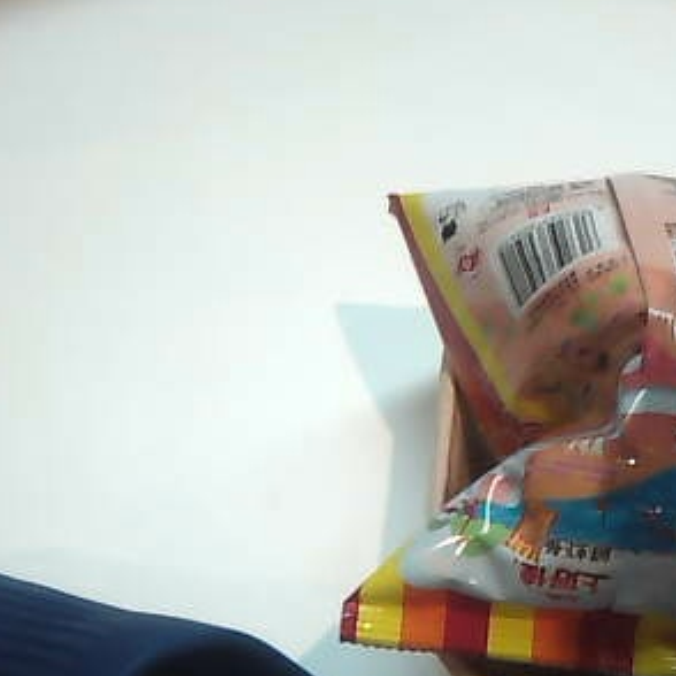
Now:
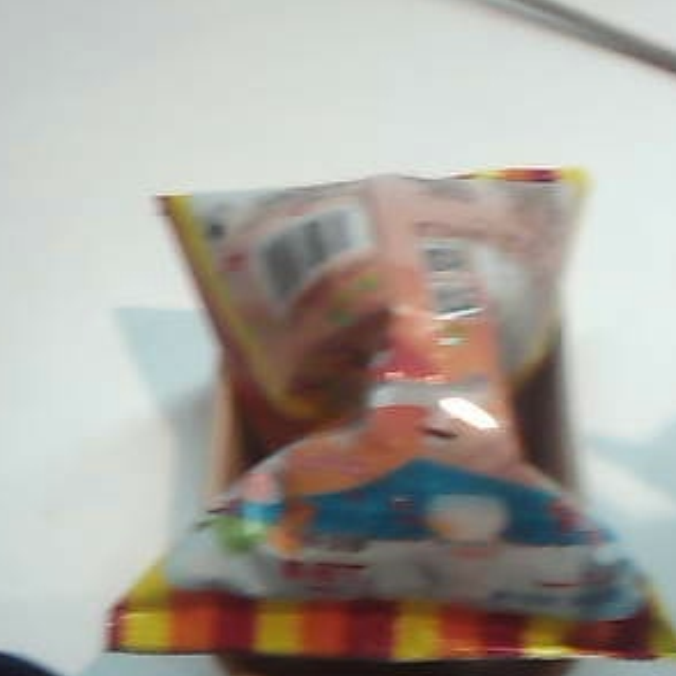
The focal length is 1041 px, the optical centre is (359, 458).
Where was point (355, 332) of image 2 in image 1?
[600, 335]
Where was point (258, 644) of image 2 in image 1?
[492, 648]
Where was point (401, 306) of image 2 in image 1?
[653, 310]
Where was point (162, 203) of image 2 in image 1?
[391, 201]
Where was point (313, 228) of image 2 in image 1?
[555, 228]
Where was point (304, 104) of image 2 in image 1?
[531, 103]
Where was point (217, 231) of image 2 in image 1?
[451, 230]
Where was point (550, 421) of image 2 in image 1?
out of view
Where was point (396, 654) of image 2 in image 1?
[636, 670]
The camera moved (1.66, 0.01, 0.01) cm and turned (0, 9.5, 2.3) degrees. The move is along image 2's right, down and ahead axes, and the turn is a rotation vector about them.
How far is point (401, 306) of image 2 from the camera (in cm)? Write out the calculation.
Match in image 1: (653, 310)
Lens distortion: small
With the camera's turn undone = (653, 310) rotated by (0, -9.5, -2.3) degrees = (468, 307)
Parallax in x = 468 - 401 = 67 px
Pixels from centre = 468 - 359 = 109 px
Depth = (focal length × move right - pixels from centre × move ahead) / parallax = (1041 × 1.66 - 109 × 0.01) / 67 = (1728.06 - 1.09) / 67 = 1726.97 / 67 = 25.8 cm
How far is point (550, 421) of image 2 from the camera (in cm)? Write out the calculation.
Match in image 1: out of view, so can't triangulate
Estimated depth ≈ 32.5 cm
